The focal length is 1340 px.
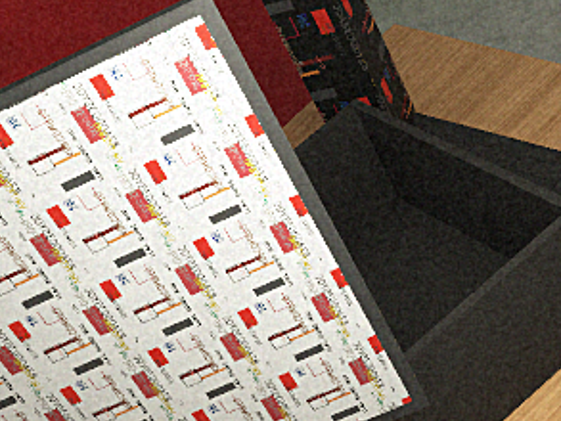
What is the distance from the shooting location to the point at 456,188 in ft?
3.866

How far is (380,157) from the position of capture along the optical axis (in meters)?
1.282

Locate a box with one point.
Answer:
[332, 33]

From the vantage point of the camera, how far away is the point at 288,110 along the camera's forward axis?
6.027 ft

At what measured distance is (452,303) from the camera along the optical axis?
117.7cm

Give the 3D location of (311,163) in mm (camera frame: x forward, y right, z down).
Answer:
(1244, 28, -43)

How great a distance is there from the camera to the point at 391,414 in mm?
924

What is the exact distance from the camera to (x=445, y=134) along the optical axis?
4.471ft

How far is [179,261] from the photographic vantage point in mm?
819

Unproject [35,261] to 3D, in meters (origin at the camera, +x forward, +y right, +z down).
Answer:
(0.803, -0.147, 0.030)

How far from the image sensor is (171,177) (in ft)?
2.568
